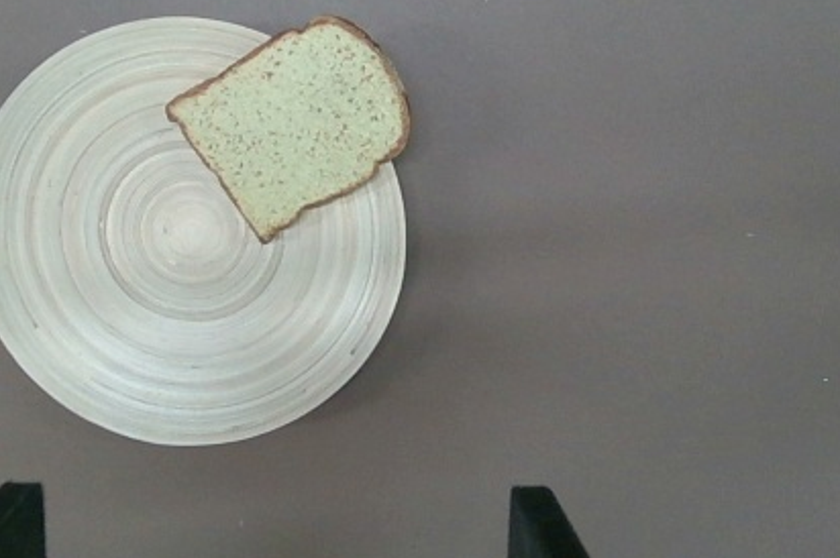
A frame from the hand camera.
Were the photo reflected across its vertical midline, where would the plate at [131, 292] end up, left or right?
Right.
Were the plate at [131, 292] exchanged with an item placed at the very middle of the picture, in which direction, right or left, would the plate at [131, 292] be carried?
Right.
